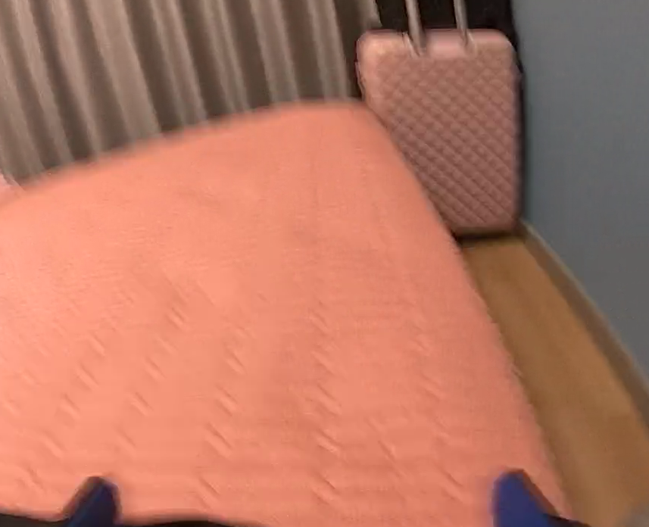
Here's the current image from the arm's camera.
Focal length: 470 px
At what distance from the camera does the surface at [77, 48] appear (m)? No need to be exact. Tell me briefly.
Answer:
Relative to the camera, the surface at [77, 48] sits at a depth of 1.38 m.
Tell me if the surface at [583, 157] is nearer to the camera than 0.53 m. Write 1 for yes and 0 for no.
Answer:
0
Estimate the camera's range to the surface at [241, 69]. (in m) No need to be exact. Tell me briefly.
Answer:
Looking through the camera, the surface at [241, 69] is about 1.53 m away.
